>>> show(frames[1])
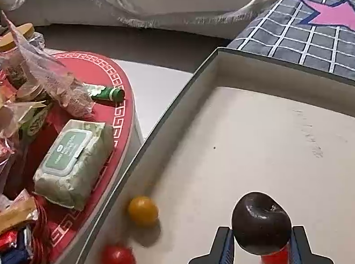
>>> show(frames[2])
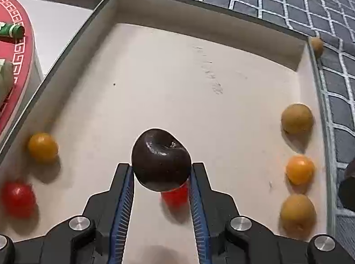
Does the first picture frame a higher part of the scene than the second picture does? yes
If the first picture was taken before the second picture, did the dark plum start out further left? no
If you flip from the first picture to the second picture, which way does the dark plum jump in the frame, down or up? up
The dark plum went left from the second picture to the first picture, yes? no
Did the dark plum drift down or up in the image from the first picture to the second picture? up
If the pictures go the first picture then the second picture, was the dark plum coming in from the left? no
